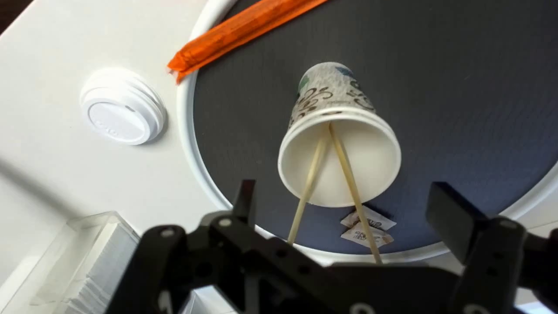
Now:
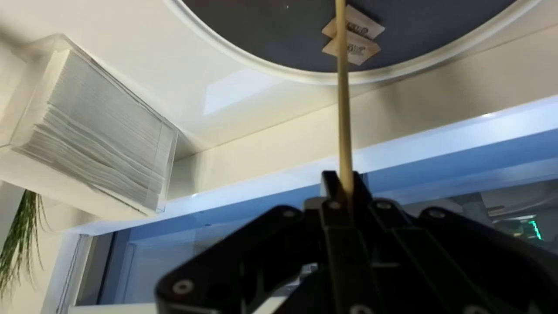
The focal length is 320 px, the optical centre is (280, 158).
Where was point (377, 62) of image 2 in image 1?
[391, 248]
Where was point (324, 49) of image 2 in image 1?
[342, 236]
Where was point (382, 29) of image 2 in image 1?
[394, 223]
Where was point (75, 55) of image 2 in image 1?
[120, 228]
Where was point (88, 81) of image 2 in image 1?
[125, 251]
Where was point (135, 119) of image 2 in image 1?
hidden
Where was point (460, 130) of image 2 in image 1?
out of view
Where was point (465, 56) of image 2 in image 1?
hidden
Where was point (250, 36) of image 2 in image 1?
[276, 223]
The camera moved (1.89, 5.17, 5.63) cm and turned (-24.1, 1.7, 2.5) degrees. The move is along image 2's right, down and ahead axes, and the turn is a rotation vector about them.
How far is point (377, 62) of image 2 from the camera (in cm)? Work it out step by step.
Match in image 1: (391, 248)
Lens distortion: small
Corrected for the turn = (391, 248) rotated by (24.1, -1.7, -2.5) degrees = (379, 106)
Shift in y = 106 - 62 = 44 px
Pixels from centre = 106 - 158 = -52 px
Depth = (focal length · move down - pixels from centre · move ahead) / shift = (320 · 5.17 - (-52) · 5.63) / 44 = (1654.4 - (-292.76)) / 44 = 1947.16 / 44 = 44.3 cm
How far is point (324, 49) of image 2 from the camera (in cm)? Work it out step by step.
Match in image 1: (342, 236)
Lens distortion: small
Corrected for the turn = (342, 236) rotated by (24.1, -1.7, -2.5) degrees = (332, 97)
Shift in y = 97 - 49 = 48 px
Pixels from centre = 97 - 158 = -61 px
Depth = (focal length · move down - pixels from centre · move ahead) / shift = (320 · 5.17 - (-61) · 5.63) / 48 = (1654.4 - (-343.43)) / 48 = 1997.83 / 48 = 41.6 cm
